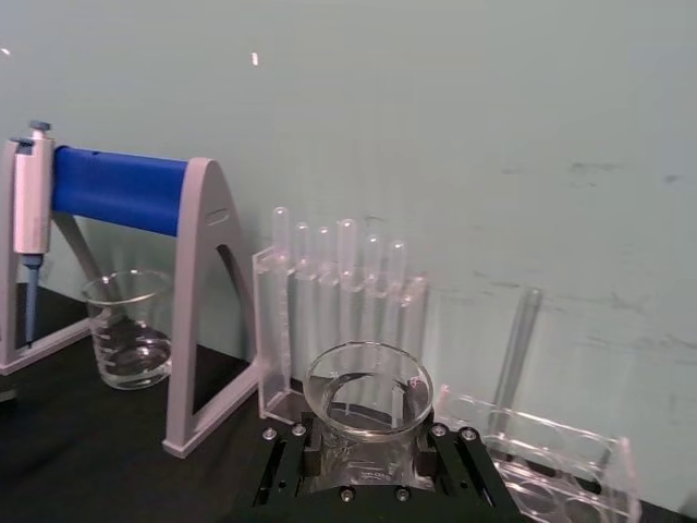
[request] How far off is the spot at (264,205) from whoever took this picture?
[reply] I'd say 46.1 cm.
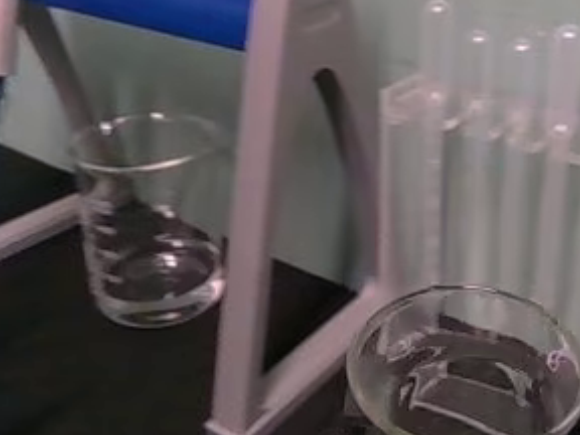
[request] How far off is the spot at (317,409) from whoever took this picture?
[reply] I'd say 45.9 cm.
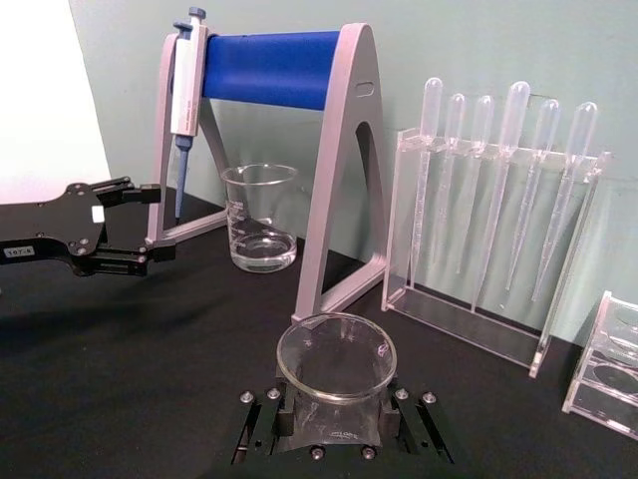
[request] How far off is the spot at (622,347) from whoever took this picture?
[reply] I'd say 32.0 cm.
